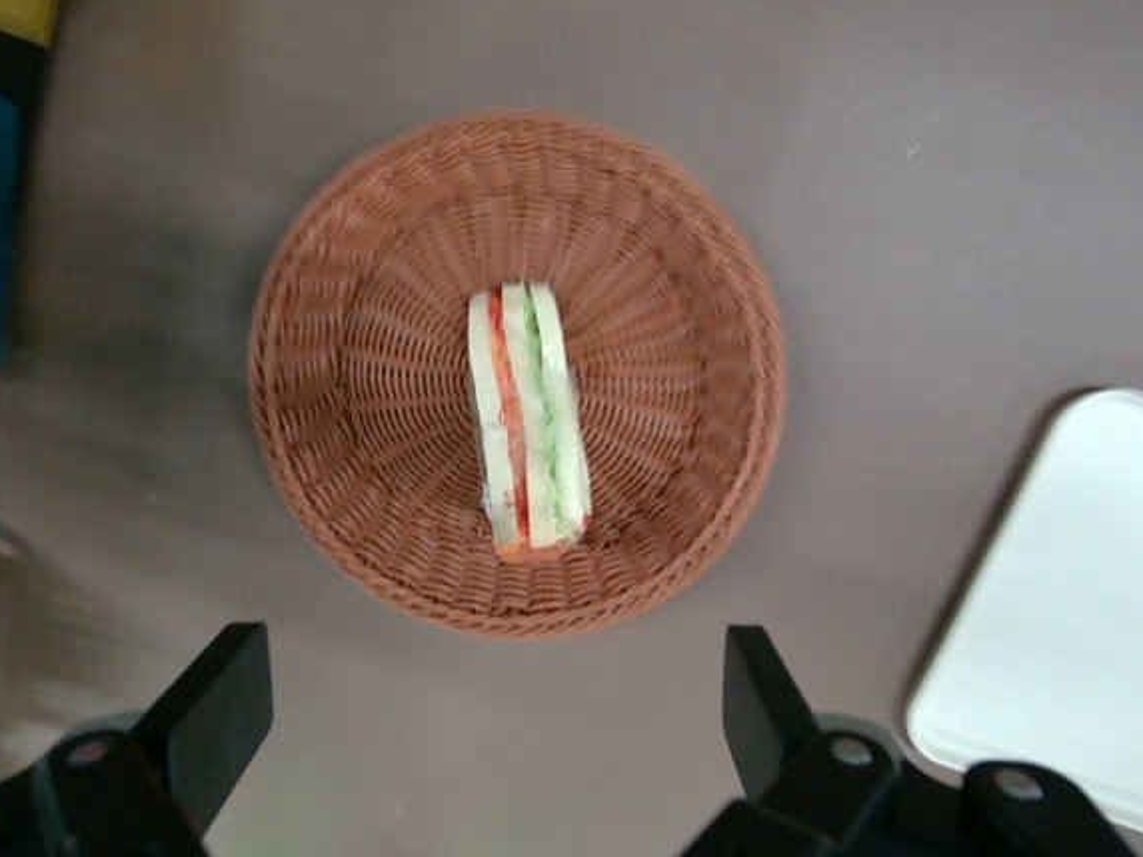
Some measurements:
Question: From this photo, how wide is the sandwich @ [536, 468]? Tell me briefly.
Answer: Somewhere near 1.9 inches.

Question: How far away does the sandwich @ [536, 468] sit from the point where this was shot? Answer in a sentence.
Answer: The camera is 14.9 inches from the sandwich @ [536, 468].

